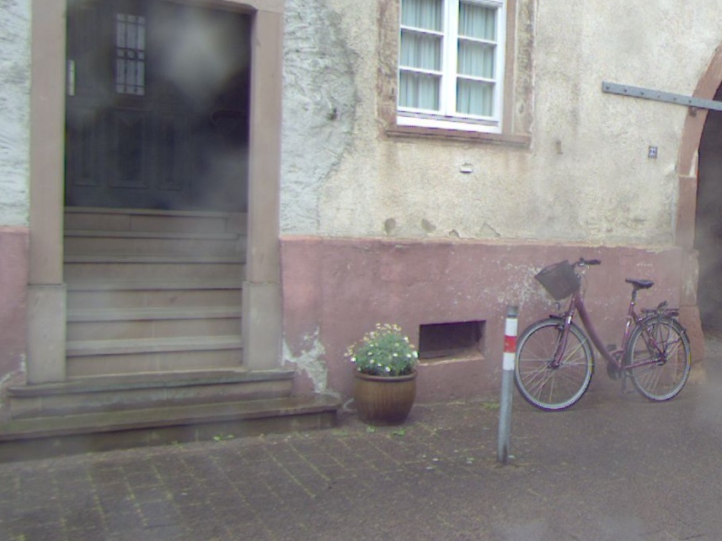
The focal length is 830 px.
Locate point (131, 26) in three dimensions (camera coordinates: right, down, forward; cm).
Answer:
(-186, -197, 750)

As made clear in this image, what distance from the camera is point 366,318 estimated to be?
20.3ft

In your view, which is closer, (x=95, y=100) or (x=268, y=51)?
(x=268, y=51)

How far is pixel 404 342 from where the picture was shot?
19.8 ft

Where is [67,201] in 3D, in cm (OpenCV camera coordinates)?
(-222, -53, 712)

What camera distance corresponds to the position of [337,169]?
6.13 m

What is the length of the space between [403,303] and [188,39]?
9.97ft

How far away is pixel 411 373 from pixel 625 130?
2.84m

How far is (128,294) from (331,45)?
2259 millimetres

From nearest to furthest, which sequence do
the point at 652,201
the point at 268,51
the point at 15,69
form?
the point at 15,69
the point at 268,51
the point at 652,201

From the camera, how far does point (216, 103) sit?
7.60 m

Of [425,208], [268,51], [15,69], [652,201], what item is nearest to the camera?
[15,69]

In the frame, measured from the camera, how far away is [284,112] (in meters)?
6.00

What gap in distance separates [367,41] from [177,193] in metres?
2.37

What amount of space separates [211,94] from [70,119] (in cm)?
110

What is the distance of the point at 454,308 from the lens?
6451mm

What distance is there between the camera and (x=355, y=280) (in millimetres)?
6190

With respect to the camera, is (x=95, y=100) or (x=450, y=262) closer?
(x=450, y=262)

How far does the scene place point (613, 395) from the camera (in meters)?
6.83

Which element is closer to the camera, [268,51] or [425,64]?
[268,51]

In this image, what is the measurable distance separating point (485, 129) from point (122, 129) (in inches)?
121

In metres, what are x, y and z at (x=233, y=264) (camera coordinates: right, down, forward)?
(-0.96, -0.05, 6.90)

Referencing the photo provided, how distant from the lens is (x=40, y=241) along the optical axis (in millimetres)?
5555
